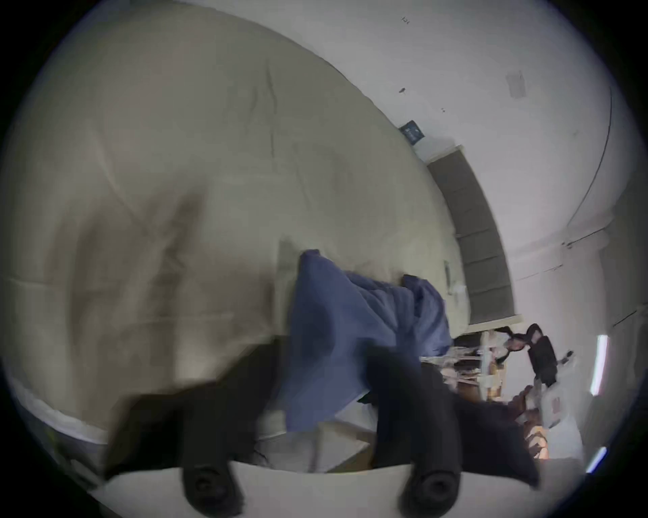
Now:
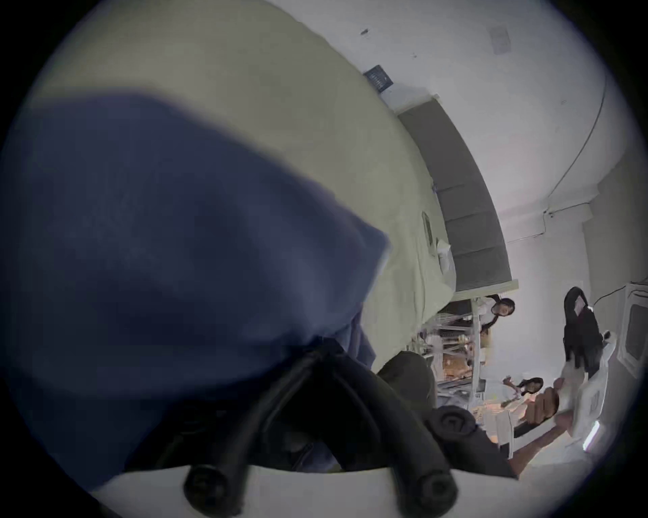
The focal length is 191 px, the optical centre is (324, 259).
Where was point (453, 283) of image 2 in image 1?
[467, 317]
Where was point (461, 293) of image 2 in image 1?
[473, 326]
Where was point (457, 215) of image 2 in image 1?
[472, 259]
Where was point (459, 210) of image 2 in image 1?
[475, 254]
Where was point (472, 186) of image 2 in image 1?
[487, 233]
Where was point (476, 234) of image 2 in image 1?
[488, 275]
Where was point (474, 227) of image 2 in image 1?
[487, 270]
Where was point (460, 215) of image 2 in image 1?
[475, 259]
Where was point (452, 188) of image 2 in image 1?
[470, 234]
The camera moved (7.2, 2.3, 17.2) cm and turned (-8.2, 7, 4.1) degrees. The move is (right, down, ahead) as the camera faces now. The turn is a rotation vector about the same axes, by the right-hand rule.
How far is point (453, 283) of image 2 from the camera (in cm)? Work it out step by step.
Same point in image 1: (467, 317)
Lens distortion: too large to triangulate
Depth ≈ 69.7 cm
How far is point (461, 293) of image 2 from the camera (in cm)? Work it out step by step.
Same point in image 1: (473, 326)
Lens distortion: too large to triangulate
Depth ≈ 72.5 cm
